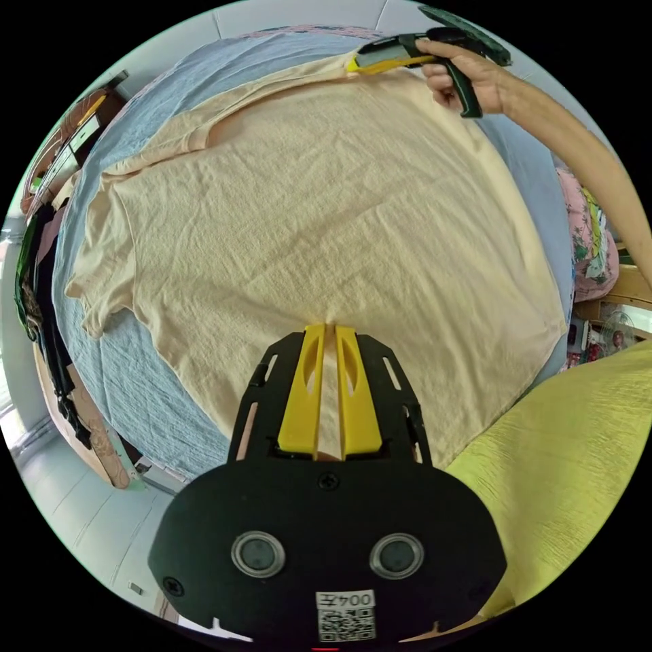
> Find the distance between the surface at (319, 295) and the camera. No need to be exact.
7 inches
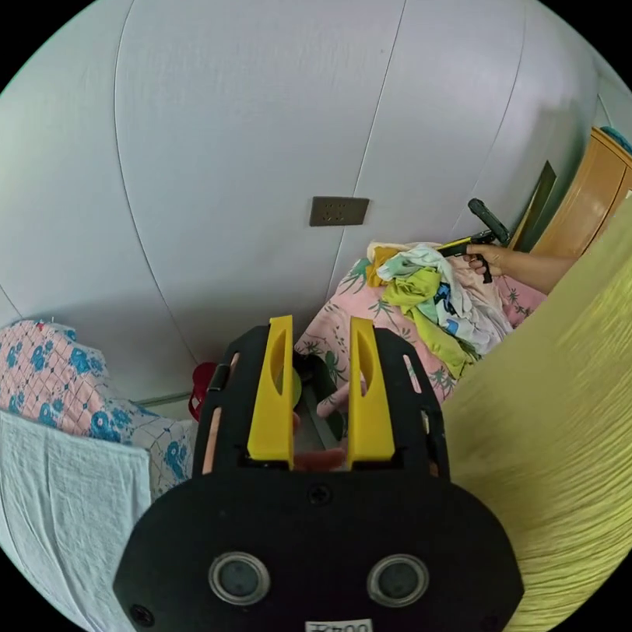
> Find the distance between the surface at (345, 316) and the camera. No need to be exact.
31 inches
